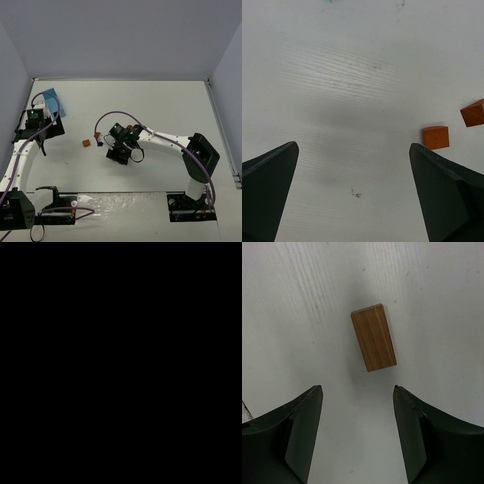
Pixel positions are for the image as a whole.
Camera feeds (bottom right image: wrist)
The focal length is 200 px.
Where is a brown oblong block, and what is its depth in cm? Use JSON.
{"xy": [373, 338], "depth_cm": 18.2}
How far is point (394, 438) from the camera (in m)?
0.25
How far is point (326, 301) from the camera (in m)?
0.18
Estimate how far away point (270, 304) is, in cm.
18.6
